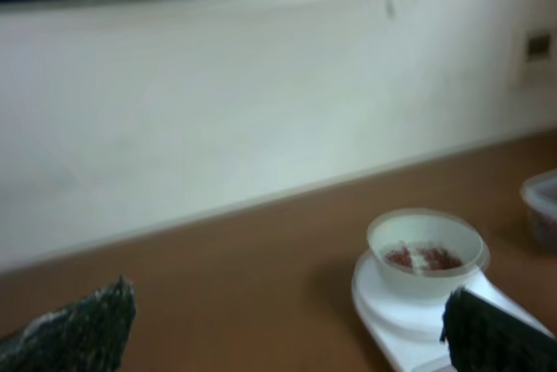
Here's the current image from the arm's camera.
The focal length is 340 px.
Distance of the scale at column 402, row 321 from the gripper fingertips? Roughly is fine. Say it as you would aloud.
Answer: twenty-eight centimetres
